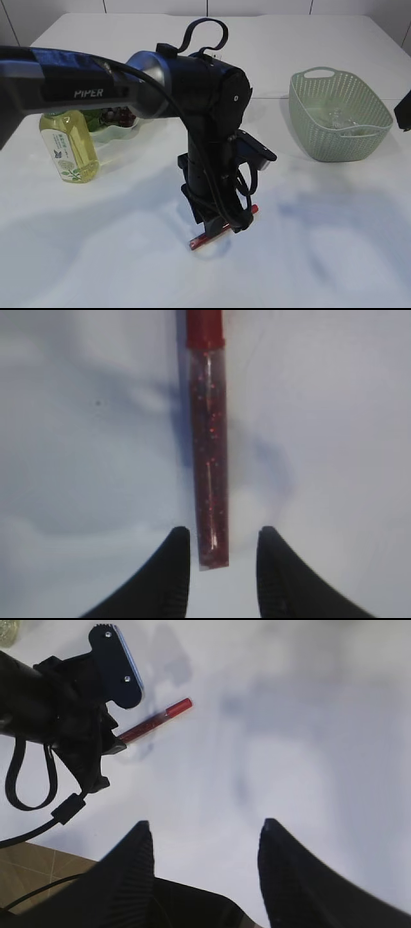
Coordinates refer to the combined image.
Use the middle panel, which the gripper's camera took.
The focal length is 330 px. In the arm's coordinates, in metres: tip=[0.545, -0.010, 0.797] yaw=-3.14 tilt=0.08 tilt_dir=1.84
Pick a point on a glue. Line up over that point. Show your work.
Glue: at (208, 446)
Going straight down, the gripper lands at: (222, 514)
Gap right in the picture ≈ -0.006 m
Gap up in the picture ≈ 0.030 m
Picture right, in the arm's axes = (cos(yaw), sin(yaw)) = (cos(-3.14), sin(-3.14)) = (-1.000, -0.002)
Picture up, in the arm's axes = (-sin(yaw), cos(yaw)) = (0.002, -1.000)
Move = gap right · picture right + gap up · picture up = -0.006 · (-1.000, -0.002) + 0.030 · (0.002, -1.000) = (0.006, -0.030) m
New position = tip + move = (0.545, -0.010) + (0.006, -0.030) = (0.551, -0.040) m
Distance to move = √(0.006² + (-0.030)²) = 0.031 m
Lined up already (within 0.02 m)? 0.031 ≥ 0.02, so no
